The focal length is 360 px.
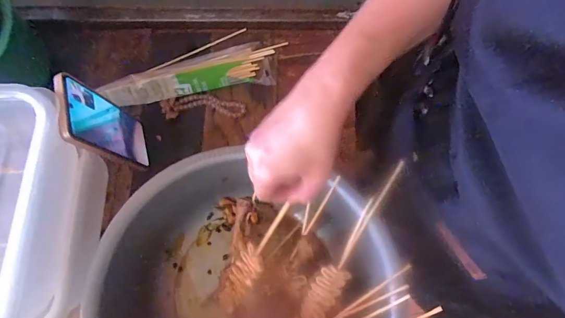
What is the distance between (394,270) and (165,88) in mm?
388

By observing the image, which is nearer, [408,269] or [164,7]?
[408,269]

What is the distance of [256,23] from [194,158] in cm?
28.5

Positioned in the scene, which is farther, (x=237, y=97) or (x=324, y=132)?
(x=237, y=97)

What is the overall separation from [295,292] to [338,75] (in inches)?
10.48

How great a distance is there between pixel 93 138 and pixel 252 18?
12.28 inches

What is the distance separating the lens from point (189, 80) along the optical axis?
52.2 centimetres

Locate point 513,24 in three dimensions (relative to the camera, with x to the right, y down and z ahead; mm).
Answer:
(122, -71, 190)

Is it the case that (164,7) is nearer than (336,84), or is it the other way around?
(336,84)

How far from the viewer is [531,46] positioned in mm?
182

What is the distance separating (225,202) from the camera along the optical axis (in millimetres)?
472

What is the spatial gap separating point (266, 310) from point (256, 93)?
0.976 feet

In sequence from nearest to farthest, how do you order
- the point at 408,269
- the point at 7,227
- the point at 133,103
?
the point at 408,269, the point at 7,227, the point at 133,103

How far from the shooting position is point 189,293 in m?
0.462

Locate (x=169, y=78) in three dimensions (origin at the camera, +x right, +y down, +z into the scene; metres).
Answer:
(-0.159, -0.113, 0.508)

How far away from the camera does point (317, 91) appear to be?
287 mm

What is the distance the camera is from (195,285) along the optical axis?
46.3 cm

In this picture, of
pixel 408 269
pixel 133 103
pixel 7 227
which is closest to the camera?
pixel 408 269

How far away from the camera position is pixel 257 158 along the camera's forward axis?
294 millimetres

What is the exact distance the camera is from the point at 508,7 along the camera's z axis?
19.1 cm

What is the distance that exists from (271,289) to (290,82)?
293 mm

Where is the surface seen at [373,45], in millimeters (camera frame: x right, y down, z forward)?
(71, -88, 280)

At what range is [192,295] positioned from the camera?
461mm
